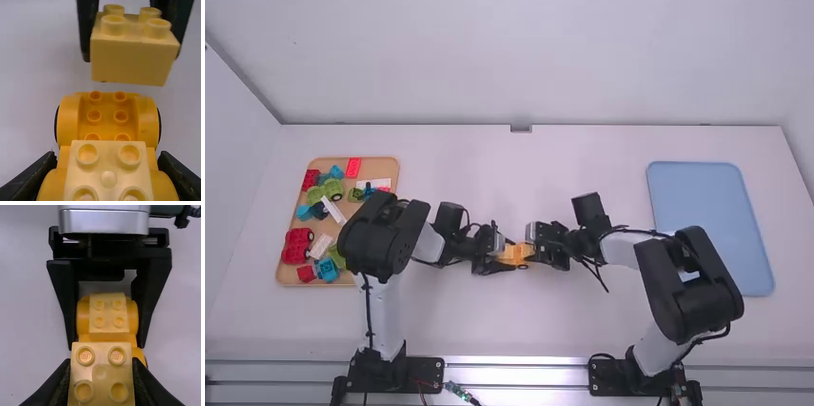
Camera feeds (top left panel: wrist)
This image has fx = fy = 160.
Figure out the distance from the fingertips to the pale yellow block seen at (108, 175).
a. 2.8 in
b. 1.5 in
b. 1.5 in

